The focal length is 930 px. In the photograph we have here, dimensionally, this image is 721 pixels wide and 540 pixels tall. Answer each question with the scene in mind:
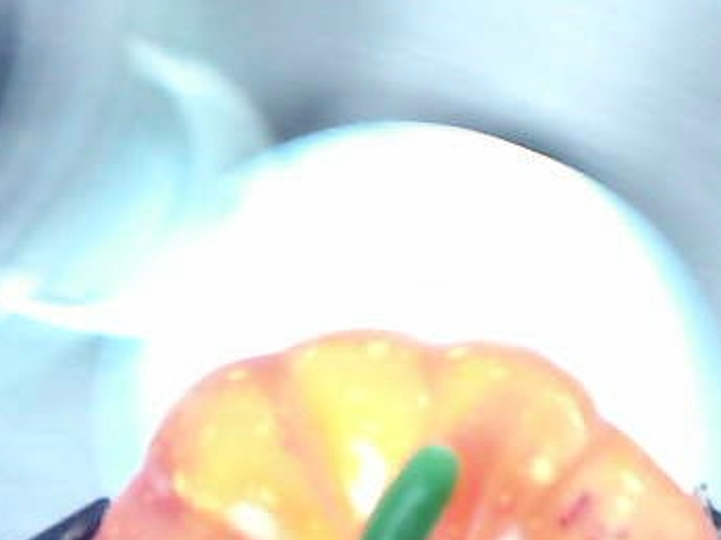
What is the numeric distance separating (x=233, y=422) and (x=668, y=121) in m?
0.278

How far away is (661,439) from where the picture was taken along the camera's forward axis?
0.331 m

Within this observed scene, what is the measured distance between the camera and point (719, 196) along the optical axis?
0.337 metres

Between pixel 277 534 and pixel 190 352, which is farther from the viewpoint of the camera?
pixel 190 352

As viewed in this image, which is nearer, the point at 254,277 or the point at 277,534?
the point at 277,534

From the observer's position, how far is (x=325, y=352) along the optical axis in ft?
0.347

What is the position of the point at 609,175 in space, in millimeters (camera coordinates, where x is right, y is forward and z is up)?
(90, 339, 34)

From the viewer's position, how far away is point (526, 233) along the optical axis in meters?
0.335

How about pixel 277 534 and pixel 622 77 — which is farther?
pixel 622 77

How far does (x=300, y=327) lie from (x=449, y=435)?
246 millimetres

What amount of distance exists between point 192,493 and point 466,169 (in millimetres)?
244

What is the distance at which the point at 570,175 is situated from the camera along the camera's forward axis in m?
0.316

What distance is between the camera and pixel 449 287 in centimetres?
34.0

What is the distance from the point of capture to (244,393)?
4.04 inches

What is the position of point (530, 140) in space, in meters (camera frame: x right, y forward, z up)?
(0.062, 0.341, 0.047)

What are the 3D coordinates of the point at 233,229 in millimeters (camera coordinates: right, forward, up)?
(-44, 333, 14)

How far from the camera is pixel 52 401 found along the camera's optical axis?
34.8 cm

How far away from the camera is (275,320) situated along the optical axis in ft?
1.116

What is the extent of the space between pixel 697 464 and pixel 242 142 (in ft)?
0.657

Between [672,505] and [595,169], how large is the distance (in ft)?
0.822

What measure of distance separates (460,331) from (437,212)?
0.144 ft
